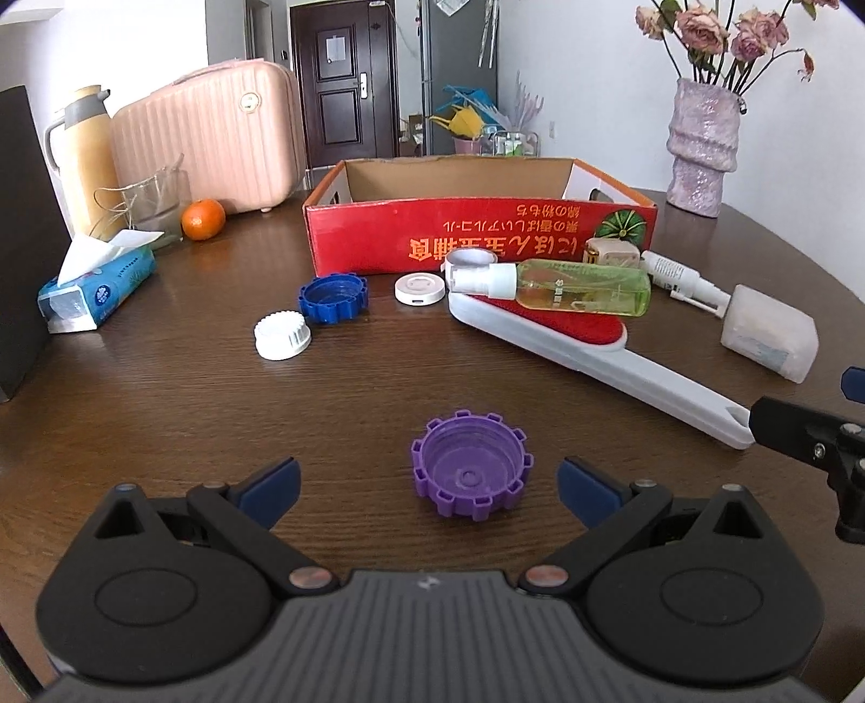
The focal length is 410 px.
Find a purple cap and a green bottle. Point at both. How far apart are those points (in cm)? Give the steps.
Purple cap: at (468, 470), depth ~ 18.7 cm
Green bottle: at (578, 280), depth ~ 23.5 cm
Difference across the image ~ 12.4 cm
Depth difference = 23.5 - 18.7 = 4.8 cm
Straight-line distance = sqrt(difference across the image**2 + depth difference**2) = sqrt(12.4**2 + 4.8**2) = 13.3 cm
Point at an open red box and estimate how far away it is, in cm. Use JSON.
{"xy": [481, 238], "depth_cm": 34.4}
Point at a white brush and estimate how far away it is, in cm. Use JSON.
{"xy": [584, 352], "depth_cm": 23.4}
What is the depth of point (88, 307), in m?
0.302
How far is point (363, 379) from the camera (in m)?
0.254
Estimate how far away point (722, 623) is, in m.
0.039
